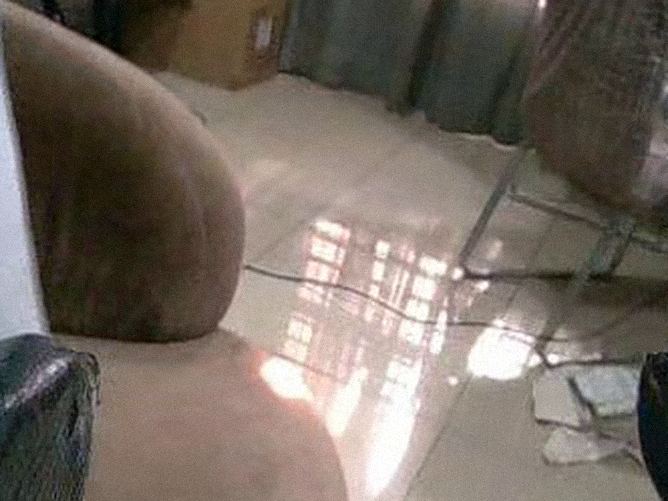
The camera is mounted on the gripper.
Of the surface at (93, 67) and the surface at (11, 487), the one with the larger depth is the surface at (93, 67).
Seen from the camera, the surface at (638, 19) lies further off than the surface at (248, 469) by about 0.63 meters.
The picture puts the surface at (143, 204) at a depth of 0.78 meters.
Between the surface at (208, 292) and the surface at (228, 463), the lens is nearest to the surface at (228, 463).
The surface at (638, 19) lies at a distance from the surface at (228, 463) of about 0.99 meters.
